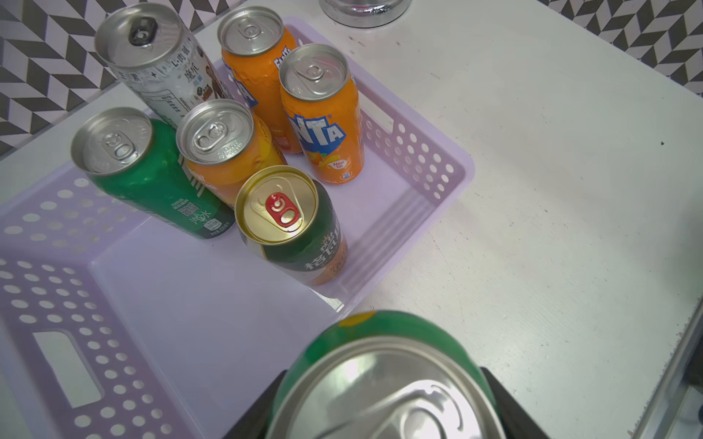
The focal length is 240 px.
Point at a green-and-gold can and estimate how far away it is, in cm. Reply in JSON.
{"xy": [286, 217], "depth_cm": 16.3}
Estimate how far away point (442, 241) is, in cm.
27.8
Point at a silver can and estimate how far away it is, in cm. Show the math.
Position in the image: (152, 53)
Edges: (129, 86), (194, 37)
Apparent span = sqrt((194 - 129)^2 + (86 - 37)^2) = 81 px
Real span: about 5.4 cm
Distance from the camera = focal length * real span / apparent span = 240 * 5.4 / 81 = 16.0 cm
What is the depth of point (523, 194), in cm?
29.5
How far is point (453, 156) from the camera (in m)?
0.219
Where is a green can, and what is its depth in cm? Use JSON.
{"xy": [123, 147], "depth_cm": 17.7}
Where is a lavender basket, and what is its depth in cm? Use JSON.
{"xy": [155, 326], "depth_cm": 25.0}
